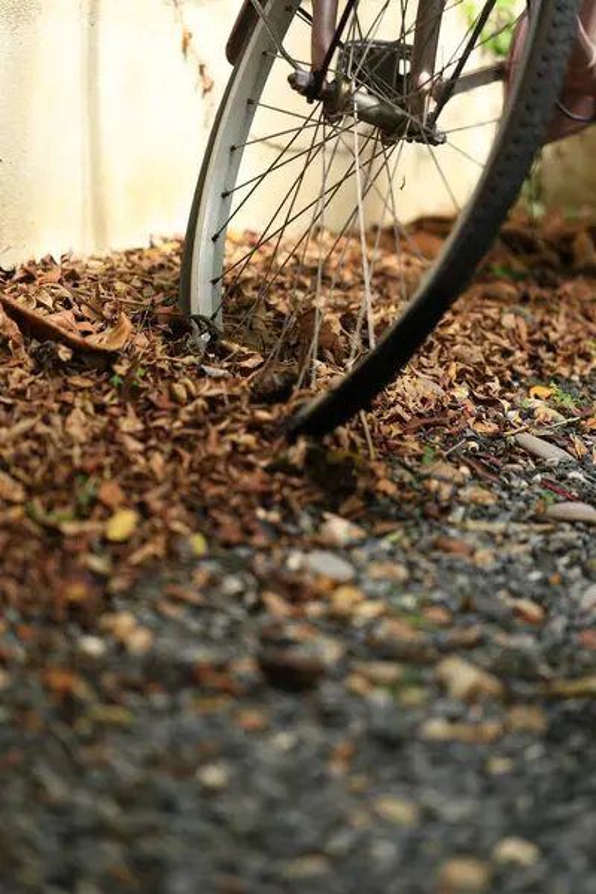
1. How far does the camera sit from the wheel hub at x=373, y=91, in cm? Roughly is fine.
I'd estimate 127 cm.
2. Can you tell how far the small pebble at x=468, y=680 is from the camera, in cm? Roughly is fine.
98 cm, roughly.
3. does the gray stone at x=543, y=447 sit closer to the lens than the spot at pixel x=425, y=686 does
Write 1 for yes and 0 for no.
0
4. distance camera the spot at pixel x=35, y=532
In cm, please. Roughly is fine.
I'd say 104 cm.
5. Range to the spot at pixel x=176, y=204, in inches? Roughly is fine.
Roughly 66 in from the viewpoint.
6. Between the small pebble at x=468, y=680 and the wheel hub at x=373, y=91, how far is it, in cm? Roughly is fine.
The distance is about 52 cm.
